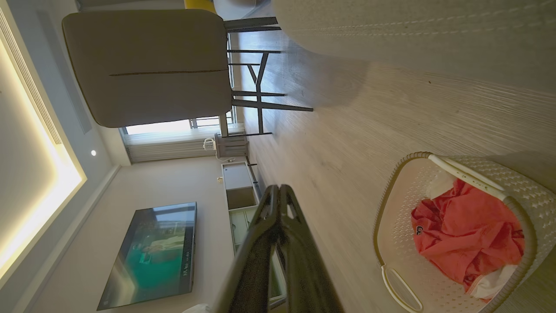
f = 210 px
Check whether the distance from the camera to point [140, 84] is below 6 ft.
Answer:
yes
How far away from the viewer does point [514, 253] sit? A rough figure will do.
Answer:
1 ft
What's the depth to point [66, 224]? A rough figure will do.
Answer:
8 ft
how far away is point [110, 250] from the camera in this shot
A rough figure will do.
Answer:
7 ft
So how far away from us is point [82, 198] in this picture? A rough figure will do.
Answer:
9 ft
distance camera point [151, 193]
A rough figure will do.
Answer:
10 ft
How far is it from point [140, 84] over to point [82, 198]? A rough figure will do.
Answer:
10 ft
